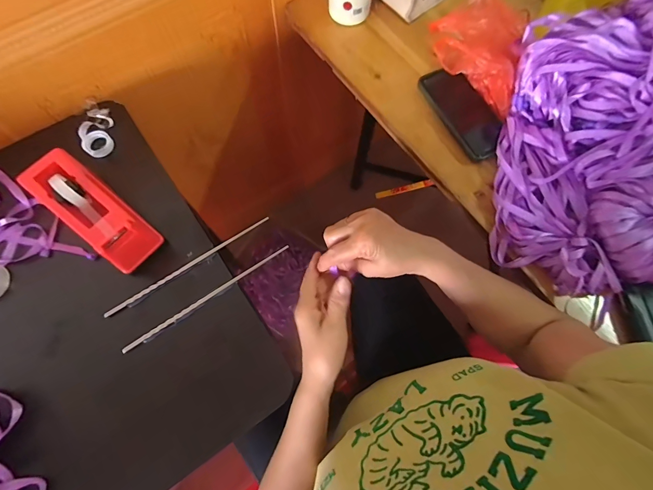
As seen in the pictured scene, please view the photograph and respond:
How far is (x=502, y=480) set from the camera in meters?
0.220

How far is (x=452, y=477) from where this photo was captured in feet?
0.785

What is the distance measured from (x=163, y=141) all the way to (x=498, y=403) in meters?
0.702

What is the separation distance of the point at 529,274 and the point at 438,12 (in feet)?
1.548

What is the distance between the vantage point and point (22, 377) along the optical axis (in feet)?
1.247

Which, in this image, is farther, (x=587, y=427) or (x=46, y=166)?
(x=46, y=166)

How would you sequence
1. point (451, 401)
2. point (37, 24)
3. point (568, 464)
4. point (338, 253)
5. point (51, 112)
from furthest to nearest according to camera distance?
1. point (51, 112)
2. point (37, 24)
3. point (338, 253)
4. point (451, 401)
5. point (568, 464)

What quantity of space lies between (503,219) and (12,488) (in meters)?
0.645

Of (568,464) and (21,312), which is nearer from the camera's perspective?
(568,464)

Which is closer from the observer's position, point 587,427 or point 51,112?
point 587,427

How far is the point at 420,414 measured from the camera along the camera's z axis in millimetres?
309

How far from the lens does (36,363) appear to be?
0.383 meters

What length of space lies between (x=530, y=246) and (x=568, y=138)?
15.3cm

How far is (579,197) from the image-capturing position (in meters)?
0.442

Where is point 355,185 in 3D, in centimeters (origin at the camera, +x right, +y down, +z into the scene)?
(11.8, -23.8, 132.3)

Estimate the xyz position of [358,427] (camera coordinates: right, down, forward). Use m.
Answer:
(0.034, 0.193, 0.349)

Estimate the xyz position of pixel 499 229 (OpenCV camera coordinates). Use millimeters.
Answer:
(240, -21, 455)

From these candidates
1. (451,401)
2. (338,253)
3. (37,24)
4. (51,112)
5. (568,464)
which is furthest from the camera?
(51,112)

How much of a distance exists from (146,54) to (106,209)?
298mm

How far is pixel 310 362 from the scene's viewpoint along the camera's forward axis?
0.367 metres

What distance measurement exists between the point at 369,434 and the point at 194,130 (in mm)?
669

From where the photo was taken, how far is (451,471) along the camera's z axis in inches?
9.68

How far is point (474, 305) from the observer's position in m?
0.393
